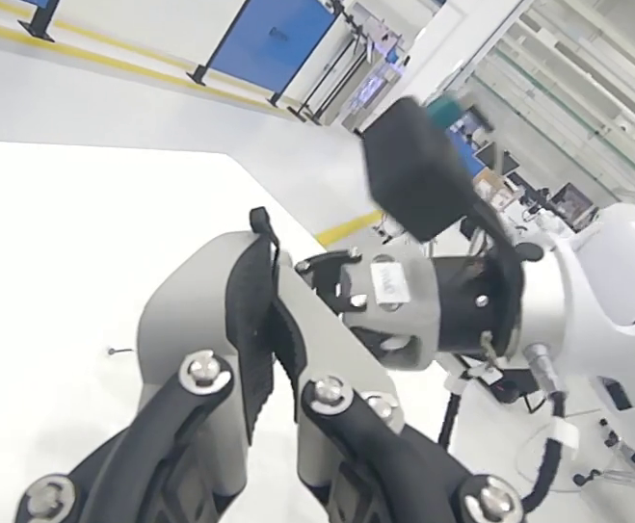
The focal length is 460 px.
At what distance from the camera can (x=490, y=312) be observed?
245mm

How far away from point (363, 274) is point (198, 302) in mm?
175

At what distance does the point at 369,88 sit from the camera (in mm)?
5220

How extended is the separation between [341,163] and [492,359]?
173.10 inches

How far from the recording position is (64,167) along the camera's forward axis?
0.473 m

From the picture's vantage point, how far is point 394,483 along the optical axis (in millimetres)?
74

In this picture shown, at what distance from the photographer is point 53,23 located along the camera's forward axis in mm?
2192

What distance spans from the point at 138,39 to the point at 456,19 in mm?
3284

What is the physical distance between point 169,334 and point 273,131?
151.74 inches

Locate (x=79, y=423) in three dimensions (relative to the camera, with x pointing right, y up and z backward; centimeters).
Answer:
(-15.8, -10.8, -28.7)

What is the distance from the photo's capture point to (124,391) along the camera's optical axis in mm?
331

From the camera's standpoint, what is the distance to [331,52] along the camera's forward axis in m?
4.442

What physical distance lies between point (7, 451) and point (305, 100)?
4851 mm

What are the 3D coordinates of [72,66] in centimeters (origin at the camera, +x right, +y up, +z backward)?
(-123.2, 99.0, -219.2)

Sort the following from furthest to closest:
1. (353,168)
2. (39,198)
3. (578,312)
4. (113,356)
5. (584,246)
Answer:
(353,168)
(39,198)
(113,356)
(584,246)
(578,312)

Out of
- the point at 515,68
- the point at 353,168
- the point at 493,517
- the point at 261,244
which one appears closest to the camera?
the point at 493,517

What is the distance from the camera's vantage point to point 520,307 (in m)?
0.235

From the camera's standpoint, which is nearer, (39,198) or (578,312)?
(578,312)

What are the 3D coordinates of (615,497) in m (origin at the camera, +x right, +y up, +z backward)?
(1.728, -1.376, -2.756)

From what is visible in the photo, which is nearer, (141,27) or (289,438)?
(289,438)

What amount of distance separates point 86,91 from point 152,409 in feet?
8.081

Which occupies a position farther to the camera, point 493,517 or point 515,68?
point 515,68

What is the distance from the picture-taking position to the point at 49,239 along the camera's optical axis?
0.386m
